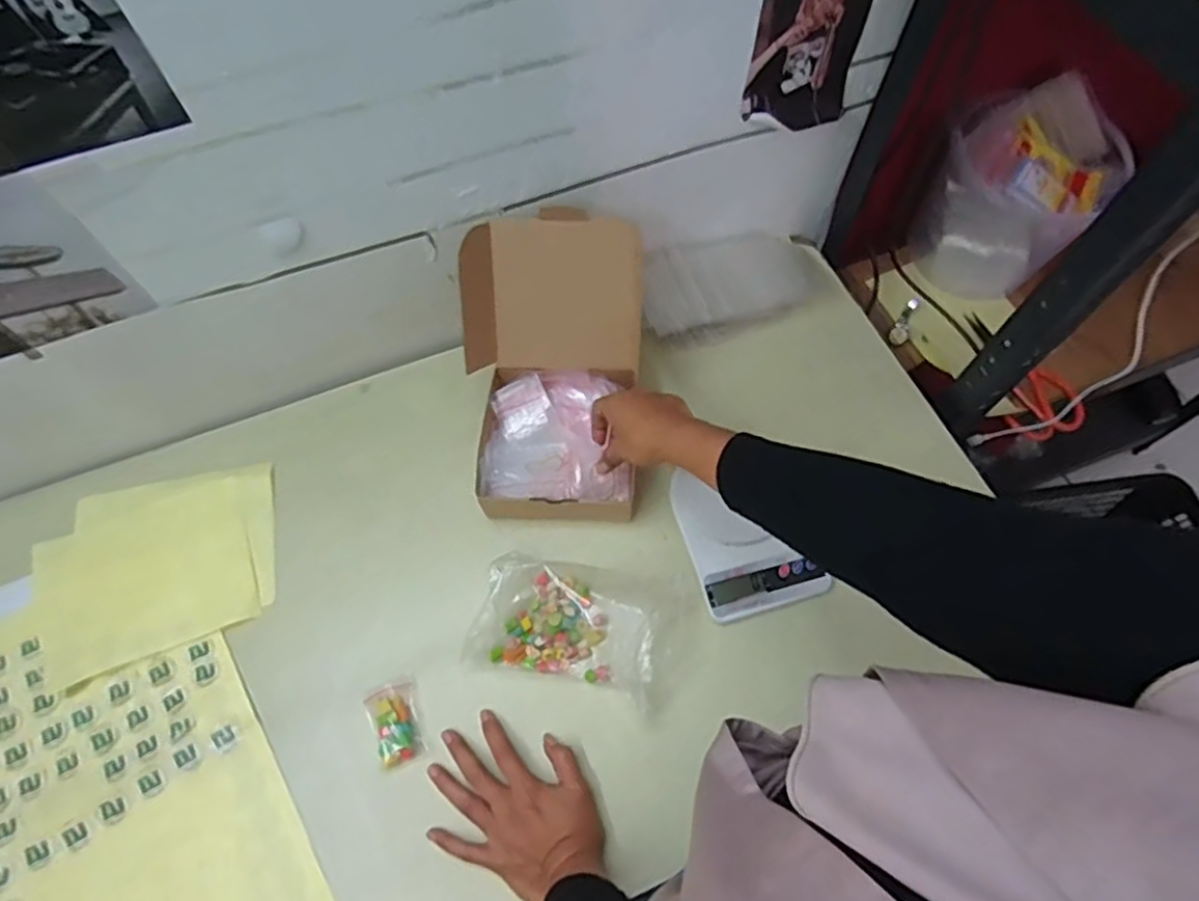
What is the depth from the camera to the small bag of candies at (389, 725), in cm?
63.7
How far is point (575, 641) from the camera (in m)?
0.63
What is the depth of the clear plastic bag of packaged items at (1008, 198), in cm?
87.0
